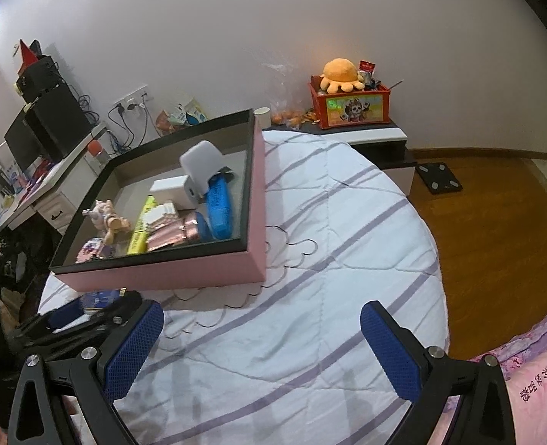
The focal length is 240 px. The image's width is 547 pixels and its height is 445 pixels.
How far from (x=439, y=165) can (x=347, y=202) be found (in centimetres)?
143.7

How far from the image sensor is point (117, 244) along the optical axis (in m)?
0.273

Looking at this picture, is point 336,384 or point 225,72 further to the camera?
point 225,72

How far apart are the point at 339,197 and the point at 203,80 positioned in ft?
3.451

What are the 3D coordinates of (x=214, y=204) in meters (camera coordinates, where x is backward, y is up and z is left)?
(-0.251, 0.020, 0.064)

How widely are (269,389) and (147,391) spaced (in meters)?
0.112

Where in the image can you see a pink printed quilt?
(524, 379)

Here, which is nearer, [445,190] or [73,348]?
[73,348]

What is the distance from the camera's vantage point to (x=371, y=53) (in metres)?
0.842

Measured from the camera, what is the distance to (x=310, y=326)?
6.41 inches

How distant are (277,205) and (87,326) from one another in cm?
20.9

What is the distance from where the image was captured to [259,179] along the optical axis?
0.248m

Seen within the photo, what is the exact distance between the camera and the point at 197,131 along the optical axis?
0.331 metres

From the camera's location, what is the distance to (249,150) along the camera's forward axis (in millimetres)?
238

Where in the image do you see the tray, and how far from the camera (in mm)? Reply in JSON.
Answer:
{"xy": [196, 272], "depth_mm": 188}

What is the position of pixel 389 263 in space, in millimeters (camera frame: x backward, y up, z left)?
(-180, -33, -99)

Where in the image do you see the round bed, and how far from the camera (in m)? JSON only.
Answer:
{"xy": [341, 241], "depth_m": 0.205}

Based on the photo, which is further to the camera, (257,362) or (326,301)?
(326,301)

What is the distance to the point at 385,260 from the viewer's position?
0.183 m

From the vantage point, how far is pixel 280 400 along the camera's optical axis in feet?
0.425
